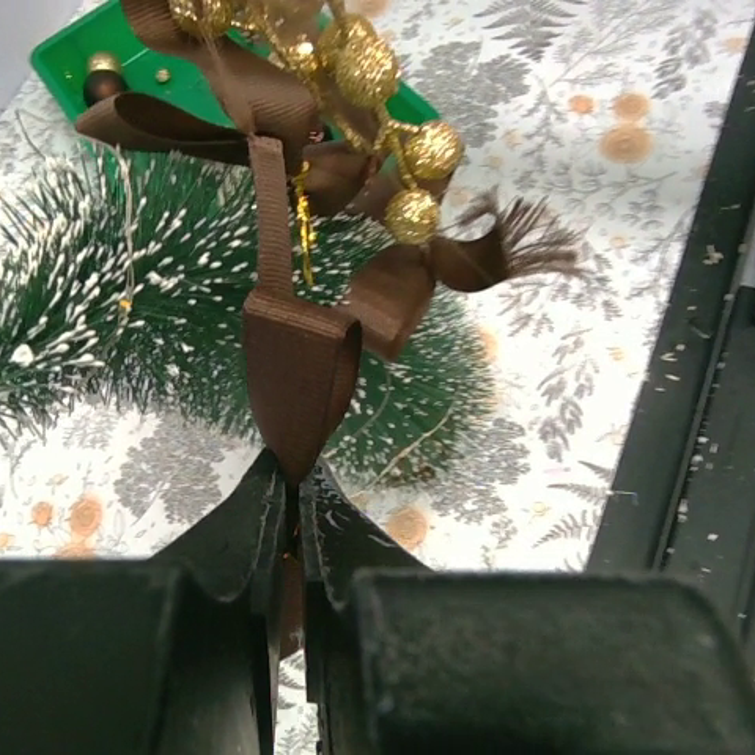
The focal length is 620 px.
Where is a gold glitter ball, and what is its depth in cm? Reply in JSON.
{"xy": [434, 150], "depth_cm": 14.6}
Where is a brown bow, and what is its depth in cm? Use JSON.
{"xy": [302, 346], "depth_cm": 10.5}
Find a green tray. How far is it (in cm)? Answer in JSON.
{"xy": [99, 30], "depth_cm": 63.4}
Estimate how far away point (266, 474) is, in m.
0.12
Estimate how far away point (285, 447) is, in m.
0.12
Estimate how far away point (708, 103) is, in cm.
50.3
